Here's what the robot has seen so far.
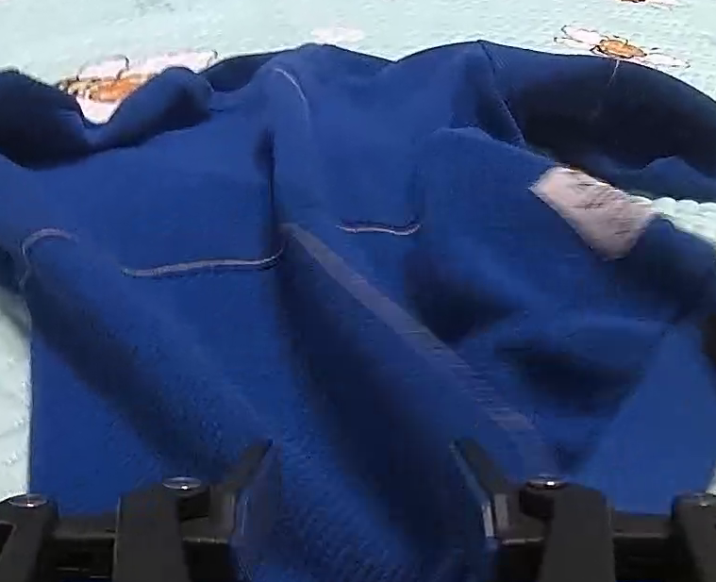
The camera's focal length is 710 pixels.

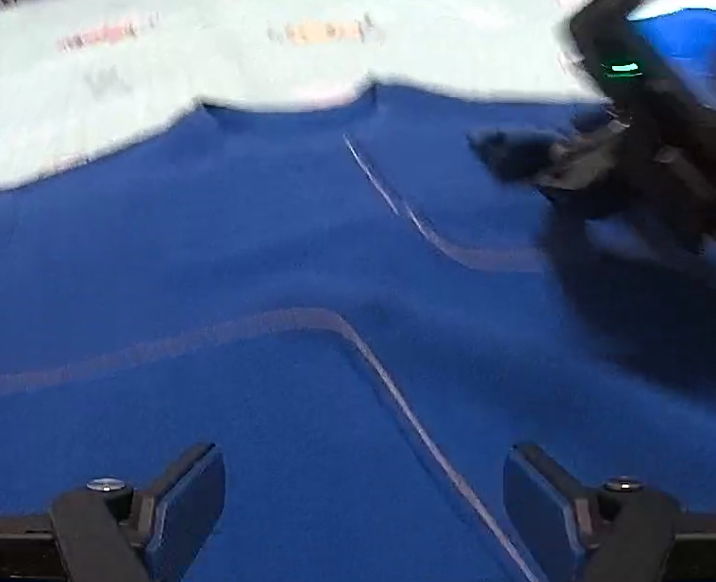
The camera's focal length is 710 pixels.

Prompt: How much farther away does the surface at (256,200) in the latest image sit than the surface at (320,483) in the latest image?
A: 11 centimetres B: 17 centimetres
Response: B

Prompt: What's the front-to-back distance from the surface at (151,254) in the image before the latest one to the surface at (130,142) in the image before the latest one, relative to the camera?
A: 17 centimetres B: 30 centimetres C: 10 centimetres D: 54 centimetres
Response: C

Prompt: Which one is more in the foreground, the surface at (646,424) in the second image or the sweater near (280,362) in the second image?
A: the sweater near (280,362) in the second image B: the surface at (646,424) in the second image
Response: B

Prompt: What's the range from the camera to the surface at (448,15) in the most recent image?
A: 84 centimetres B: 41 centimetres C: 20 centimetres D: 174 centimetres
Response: A

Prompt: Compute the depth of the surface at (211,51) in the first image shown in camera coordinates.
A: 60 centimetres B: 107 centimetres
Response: A

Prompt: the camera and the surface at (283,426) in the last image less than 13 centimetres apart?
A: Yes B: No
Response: B

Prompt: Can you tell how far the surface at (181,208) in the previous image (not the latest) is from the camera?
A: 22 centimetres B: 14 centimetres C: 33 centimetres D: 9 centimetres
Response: C

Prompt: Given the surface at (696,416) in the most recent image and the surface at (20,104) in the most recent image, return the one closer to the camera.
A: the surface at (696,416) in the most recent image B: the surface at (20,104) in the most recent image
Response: A

